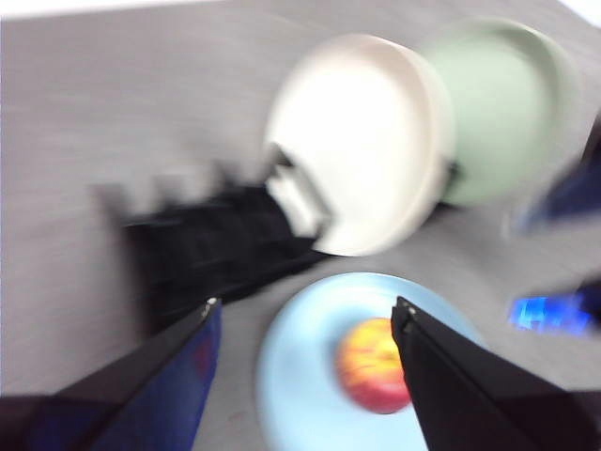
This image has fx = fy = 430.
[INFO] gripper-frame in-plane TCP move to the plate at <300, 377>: 0.6 centimeters to the left, 17.9 centimeters down
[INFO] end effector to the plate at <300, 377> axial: 18.4 centimeters
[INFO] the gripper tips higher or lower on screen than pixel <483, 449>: higher
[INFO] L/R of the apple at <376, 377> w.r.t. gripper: right
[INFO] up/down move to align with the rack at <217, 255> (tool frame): 9.8 centimeters down
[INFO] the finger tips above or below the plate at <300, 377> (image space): above
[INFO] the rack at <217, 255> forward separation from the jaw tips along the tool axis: 25.9 centimeters
